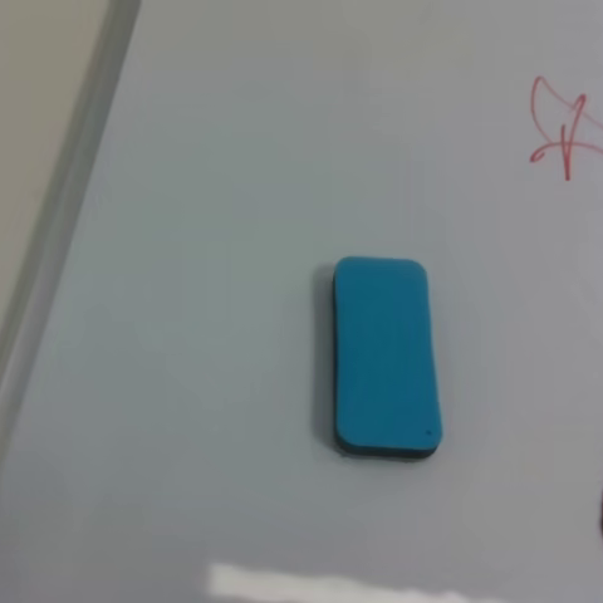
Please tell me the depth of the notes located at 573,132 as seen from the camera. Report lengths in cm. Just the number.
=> 47.5
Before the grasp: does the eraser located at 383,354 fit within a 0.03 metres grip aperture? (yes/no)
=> no
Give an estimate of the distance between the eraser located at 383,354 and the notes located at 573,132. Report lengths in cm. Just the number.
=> 21.8
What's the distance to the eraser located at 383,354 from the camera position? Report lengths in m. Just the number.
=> 0.367
